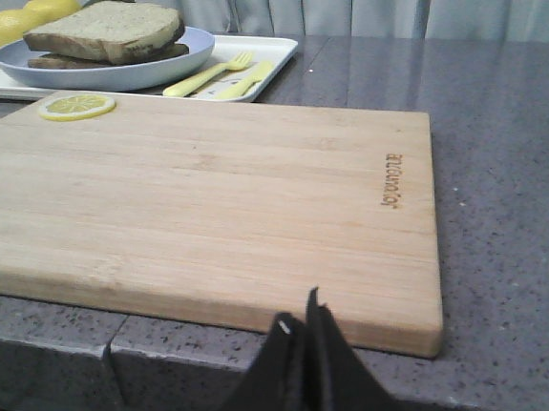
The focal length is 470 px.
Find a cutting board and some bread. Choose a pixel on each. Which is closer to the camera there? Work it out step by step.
Cutting board: at (179, 209), depth: about 25.3 cm
Bread: at (116, 32), depth: about 46.1 cm
Compare the depths: 25.3 < 46.1
Closer to the camera: cutting board
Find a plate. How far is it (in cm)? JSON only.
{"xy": [118, 78], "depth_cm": 43.9}
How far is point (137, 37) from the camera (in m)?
0.449
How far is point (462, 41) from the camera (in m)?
0.672
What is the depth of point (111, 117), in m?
0.373
